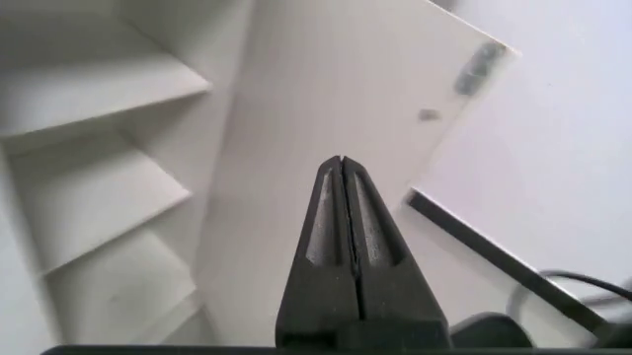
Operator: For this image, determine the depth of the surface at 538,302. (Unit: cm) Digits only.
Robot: 87.0
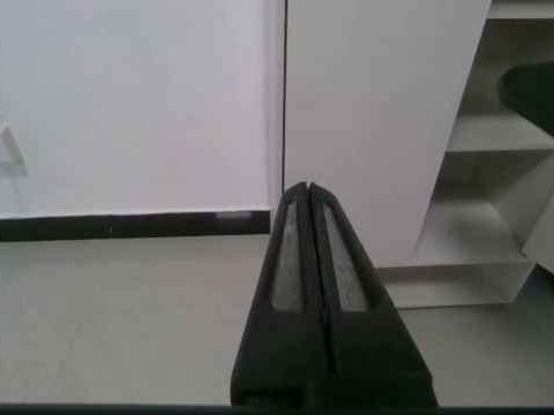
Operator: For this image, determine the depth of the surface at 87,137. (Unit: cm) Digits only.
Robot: 65.2
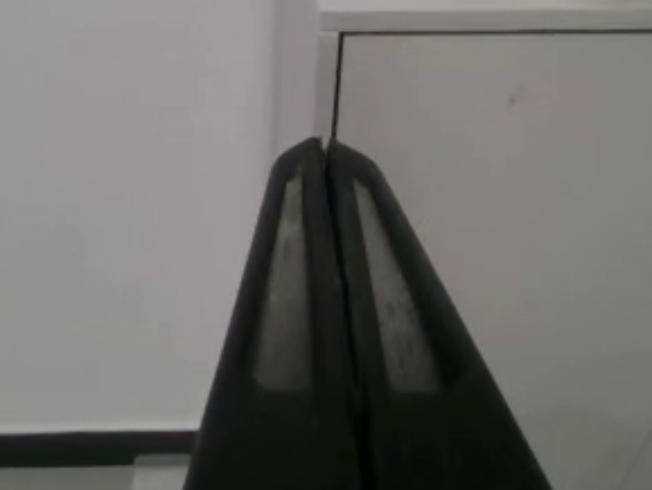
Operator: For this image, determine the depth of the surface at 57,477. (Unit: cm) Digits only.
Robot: 78.3
